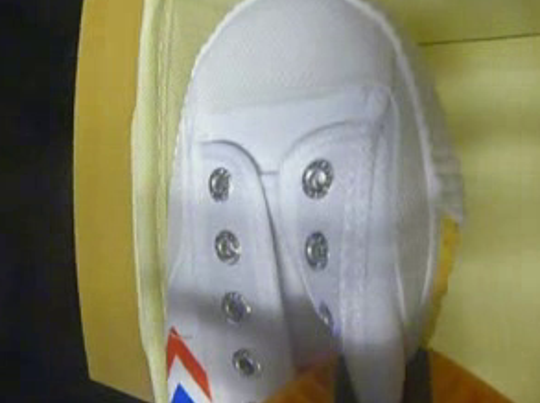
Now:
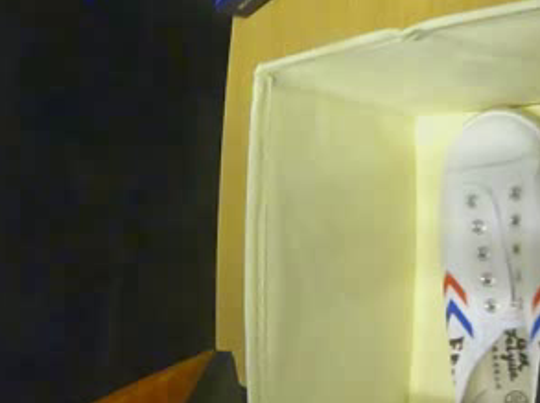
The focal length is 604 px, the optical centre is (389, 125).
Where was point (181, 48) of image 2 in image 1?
out of view
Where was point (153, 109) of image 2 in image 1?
out of view
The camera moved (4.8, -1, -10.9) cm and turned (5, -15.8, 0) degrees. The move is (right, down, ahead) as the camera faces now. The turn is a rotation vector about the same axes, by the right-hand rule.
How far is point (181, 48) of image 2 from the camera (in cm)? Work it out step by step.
Match in image 1: out of view, so can't triangulate
Depth by eye ≈ 97.9 cm
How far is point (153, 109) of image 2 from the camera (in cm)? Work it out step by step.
Match in image 1: out of view, so can't triangulate
Depth by eye ≈ 93.7 cm
